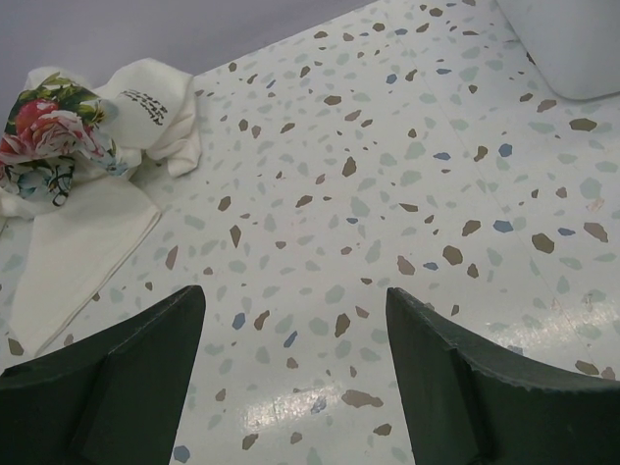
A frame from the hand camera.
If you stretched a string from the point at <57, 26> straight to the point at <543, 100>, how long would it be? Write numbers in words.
fifty-eight centimetres
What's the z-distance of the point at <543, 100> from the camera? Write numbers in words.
thirty-seven centimetres
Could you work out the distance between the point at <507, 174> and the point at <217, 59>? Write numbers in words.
forty-four centimetres
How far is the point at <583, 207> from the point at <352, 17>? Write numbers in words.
thirty-seven centimetres
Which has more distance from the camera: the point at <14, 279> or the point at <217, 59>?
the point at <217, 59>
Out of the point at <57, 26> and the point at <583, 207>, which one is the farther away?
the point at <57, 26>
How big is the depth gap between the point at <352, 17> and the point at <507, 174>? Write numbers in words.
seventeen centimetres
